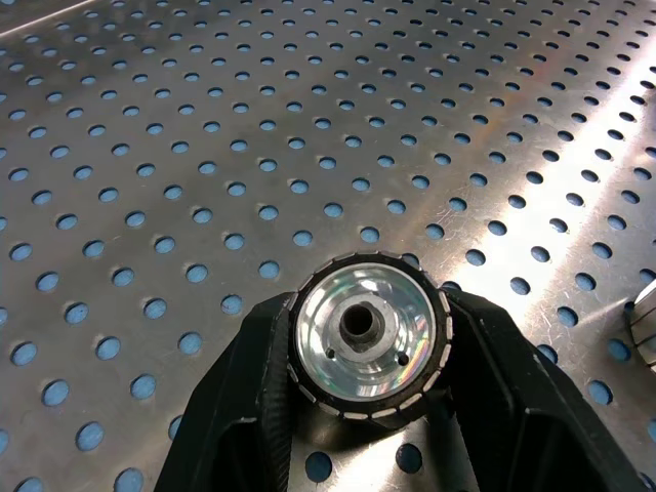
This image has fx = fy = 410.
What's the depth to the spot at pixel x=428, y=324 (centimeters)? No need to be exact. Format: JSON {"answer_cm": 9}
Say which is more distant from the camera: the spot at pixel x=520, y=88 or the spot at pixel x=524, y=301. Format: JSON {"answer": "spot at pixel x=520, y=88"}
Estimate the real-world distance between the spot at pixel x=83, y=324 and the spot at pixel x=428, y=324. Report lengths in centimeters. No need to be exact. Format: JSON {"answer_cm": 10}
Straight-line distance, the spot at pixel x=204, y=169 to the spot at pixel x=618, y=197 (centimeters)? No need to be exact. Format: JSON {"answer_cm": 16}
